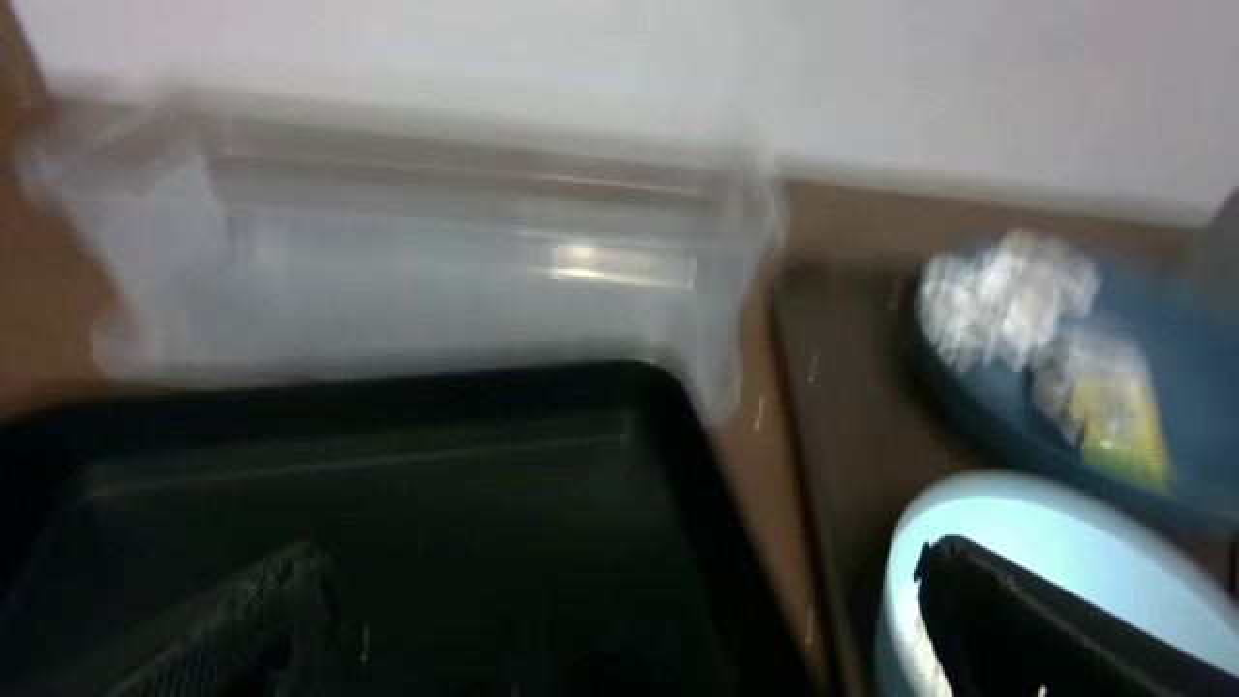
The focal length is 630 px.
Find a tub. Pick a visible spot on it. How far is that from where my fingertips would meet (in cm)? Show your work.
Where the fingertips would meet: pixel (618, 572), depth ≈ 9.5 cm
Tub: pixel (428, 244), depth ≈ 29.0 cm
Forward = object depth - fingertip depth = 29.0 - 9.5 = 19.5 cm
Right of the fingertips ≈ -8.9 cm
Down from the fingertips ≈ -8.2 cm
Distance = √(forward² + right² + down²) = √(19.5² + (-8.9)² + (-8.2)²) = 22.9 cm
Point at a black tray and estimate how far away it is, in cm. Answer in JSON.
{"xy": [388, 506], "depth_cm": 26.5}
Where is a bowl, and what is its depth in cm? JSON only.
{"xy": [1081, 550], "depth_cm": 23.4}
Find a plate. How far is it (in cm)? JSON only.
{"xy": [1162, 388], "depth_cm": 36.4}
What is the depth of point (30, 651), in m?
0.208
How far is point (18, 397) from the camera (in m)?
0.296
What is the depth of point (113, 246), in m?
0.276
